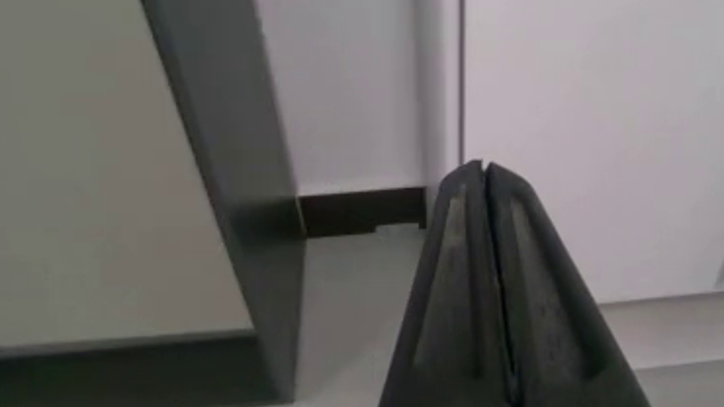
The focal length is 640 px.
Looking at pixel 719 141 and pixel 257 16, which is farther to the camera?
pixel 257 16

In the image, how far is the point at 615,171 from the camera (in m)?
0.457

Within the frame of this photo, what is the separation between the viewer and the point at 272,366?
0.611 m

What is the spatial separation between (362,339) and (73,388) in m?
0.297

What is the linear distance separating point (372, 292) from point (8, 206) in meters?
0.410

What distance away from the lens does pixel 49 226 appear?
49.0 cm

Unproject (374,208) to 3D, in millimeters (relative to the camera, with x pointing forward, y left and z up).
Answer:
(823, -20, -7)

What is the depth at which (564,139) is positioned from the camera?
0.438m

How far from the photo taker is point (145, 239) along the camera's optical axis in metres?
0.500

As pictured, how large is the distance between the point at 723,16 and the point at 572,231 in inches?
7.66

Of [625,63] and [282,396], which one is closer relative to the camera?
[625,63]

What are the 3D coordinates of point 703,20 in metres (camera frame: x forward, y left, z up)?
(0.377, -0.215, 0.115)

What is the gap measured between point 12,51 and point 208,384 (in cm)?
37.4

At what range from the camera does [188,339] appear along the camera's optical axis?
0.581m

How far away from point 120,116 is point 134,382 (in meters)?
0.339

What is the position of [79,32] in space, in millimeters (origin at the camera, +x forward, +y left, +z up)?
(393, 163, 100)

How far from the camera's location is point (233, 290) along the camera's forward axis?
542 millimetres

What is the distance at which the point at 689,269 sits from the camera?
527 mm

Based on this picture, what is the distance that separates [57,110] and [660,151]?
0.411 metres

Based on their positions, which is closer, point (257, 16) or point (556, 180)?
point (556, 180)

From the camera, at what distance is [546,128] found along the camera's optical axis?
0.432 meters
